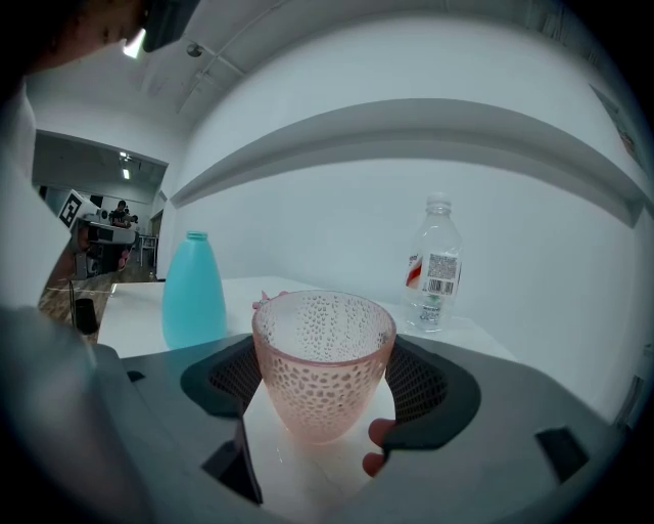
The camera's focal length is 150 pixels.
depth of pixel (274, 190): 83.8 cm
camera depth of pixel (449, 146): 43.1 cm
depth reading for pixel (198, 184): 139.8 cm
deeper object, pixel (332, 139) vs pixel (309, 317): pixel (332, 139)
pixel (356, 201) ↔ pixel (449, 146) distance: 45.0 cm
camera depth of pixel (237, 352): 6.1 cm
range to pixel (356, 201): 60.7 cm
